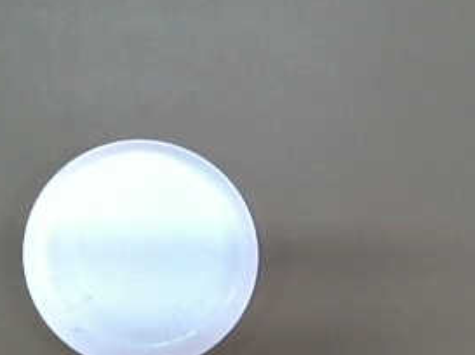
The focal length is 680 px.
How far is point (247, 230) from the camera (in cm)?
53.4
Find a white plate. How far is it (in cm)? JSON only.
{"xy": [141, 256], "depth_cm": 54.9}
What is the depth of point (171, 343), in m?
0.556
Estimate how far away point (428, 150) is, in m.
0.546
